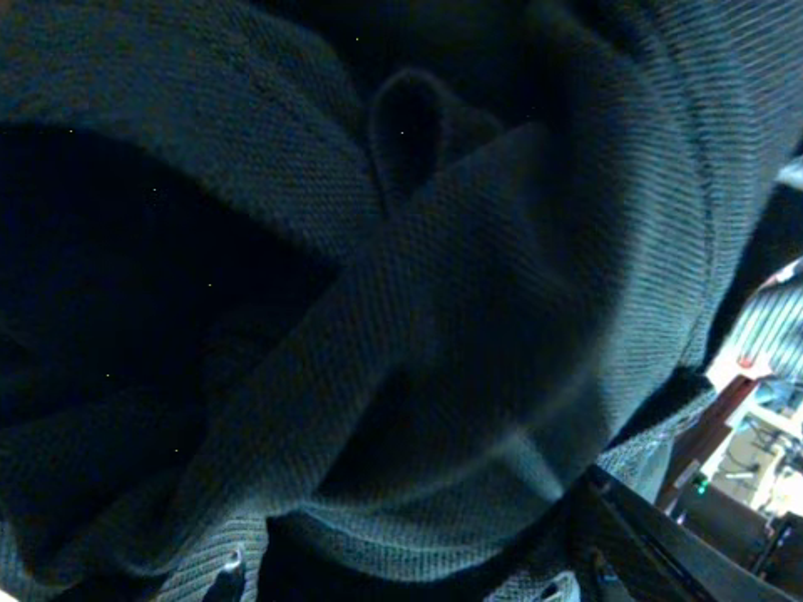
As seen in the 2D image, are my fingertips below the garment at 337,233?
Yes
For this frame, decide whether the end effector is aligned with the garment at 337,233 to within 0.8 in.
No
